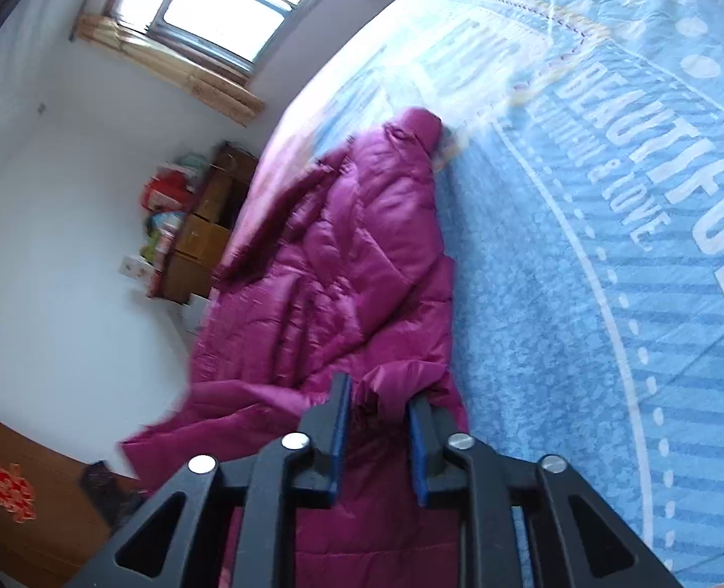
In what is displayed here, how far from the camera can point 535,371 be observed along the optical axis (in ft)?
0.363

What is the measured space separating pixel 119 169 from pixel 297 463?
286.3cm

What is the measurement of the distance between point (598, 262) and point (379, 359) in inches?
4.81

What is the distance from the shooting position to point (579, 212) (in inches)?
4.53

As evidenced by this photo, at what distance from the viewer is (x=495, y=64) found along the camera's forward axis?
0.201 meters

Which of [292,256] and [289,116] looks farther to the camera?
[289,116]

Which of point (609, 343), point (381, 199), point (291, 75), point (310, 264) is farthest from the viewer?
point (291, 75)

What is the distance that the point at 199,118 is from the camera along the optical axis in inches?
72.95

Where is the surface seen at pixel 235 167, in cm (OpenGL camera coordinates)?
(-92.7, 92.2, -202.1)

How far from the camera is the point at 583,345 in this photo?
98 mm

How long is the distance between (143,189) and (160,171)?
0.838ft

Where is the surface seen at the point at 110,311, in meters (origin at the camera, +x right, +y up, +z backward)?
(-1.616, -0.107, -1.524)

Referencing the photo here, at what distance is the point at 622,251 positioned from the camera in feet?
0.310

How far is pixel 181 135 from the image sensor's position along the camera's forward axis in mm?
1935

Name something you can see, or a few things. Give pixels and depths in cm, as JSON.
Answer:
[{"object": "jacket", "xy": [351, 266], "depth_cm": 20.8}, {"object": "blue printed sheet", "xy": [573, 306], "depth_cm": 10.7}]

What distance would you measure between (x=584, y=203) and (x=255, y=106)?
2.180 meters

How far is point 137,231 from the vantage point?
183.1 cm

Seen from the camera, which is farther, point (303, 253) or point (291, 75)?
point (291, 75)
